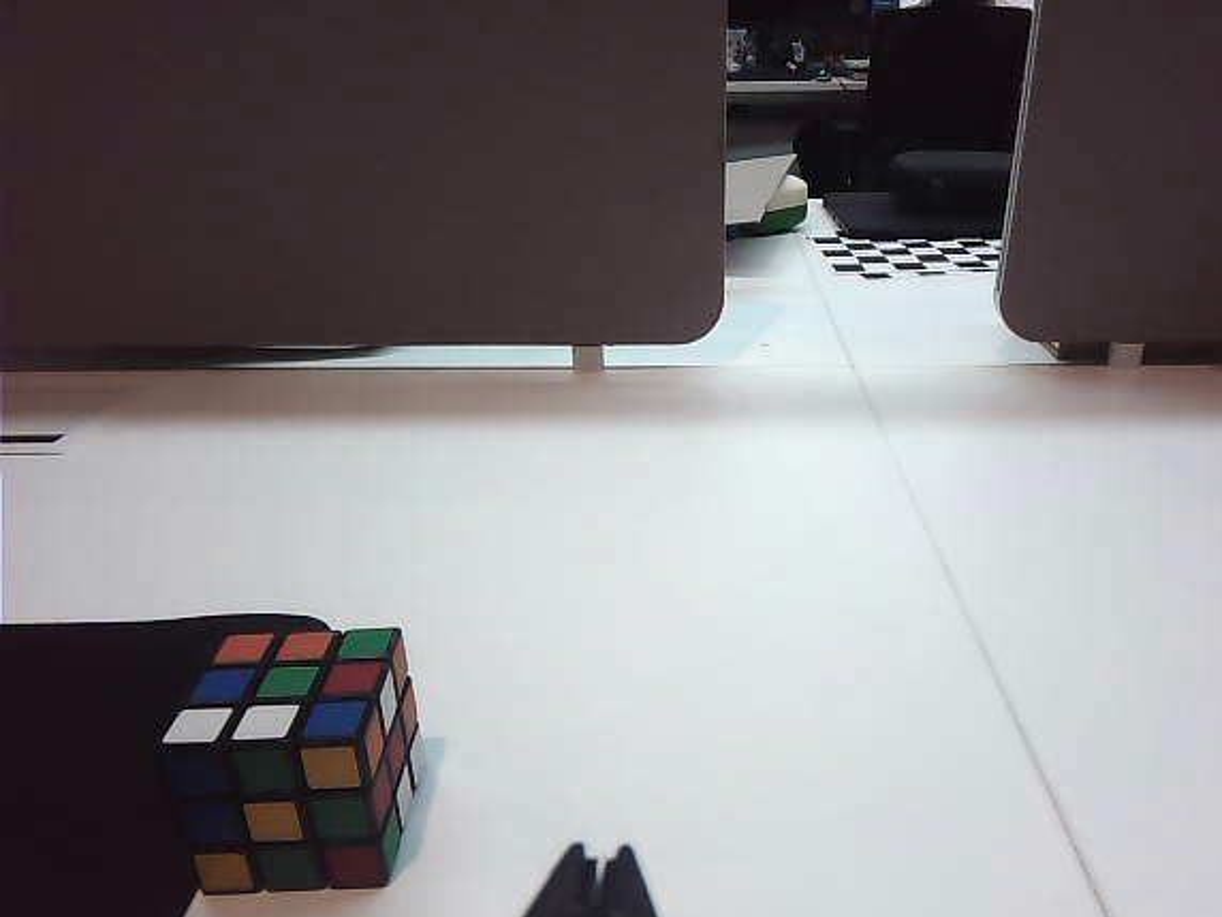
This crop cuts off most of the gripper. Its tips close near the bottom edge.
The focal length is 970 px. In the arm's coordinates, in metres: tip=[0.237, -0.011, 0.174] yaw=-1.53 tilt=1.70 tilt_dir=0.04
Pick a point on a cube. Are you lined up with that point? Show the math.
Cube: pixel (295, 759)
Going straight down, the gripper lands: below the image
Gap right in the image ≈ -0.107 m
Gap up in the image ≈ 0.149 m
Image right, in the arm's axes = (cos(yaw), sin(yaw)) = (cos(-1.53), sin(-1.53)) = (0.041, -0.999)
Image up, in the arm's axes = (-sin(yaw), cos(yaw)) = (0.999, 0.041)
Move = gap right * image right + gap up * image up = -0.107 * (0.041, -0.999) + 0.149 * (0.999, 0.041) = (0.144, 0.113) m
Target = tip + move = (0.237, -0.011) + (0.144, 0.113) = (0.381, 0.102) m
Distance to move = sqrt(0.144^2 + 0.113^2) = 0.183 m
Lined up (within 0.02 m)? 0.183 >= 0.02, so no
